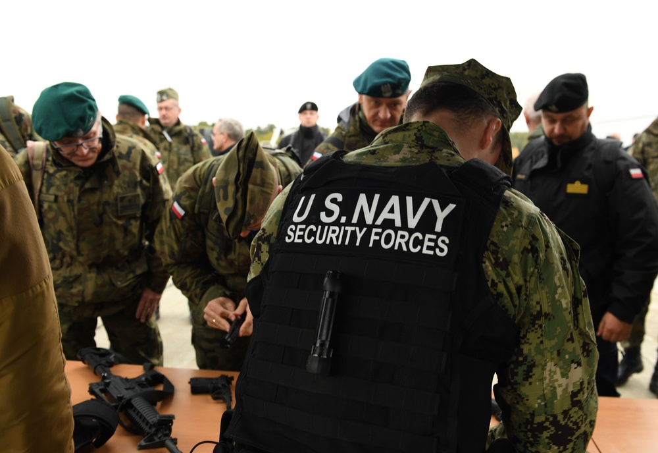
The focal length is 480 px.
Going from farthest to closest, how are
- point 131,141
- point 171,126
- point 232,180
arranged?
point 171,126
point 131,141
point 232,180

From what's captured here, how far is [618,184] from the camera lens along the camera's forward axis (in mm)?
2066

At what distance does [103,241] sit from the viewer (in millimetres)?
2252

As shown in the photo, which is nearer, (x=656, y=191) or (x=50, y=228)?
(x=50, y=228)

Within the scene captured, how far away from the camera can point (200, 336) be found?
2.05 metres

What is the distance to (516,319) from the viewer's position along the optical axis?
87 cm

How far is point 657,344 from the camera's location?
3664mm

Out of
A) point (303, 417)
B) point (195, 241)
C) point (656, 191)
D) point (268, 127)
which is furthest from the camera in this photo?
point (268, 127)

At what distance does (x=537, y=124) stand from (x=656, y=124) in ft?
4.07

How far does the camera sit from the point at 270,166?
172 cm

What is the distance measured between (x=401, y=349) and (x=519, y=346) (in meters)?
0.24

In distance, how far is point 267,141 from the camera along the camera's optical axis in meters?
6.53

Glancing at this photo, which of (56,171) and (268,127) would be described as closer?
(56,171)

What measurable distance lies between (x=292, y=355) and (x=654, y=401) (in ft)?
4.14

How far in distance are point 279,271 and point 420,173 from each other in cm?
33

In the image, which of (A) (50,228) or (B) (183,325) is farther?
(B) (183,325)

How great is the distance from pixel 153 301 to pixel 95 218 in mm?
490

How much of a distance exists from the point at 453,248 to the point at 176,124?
4.79m

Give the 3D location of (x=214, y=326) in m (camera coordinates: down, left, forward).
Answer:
(0.38, 0.43, 1.82)

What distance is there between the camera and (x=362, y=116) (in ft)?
7.99

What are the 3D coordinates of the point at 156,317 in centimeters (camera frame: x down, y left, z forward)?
(79, 151, 421)

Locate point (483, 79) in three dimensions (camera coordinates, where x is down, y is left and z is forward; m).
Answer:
(-0.34, -0.36, 1.12)

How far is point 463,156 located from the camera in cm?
109
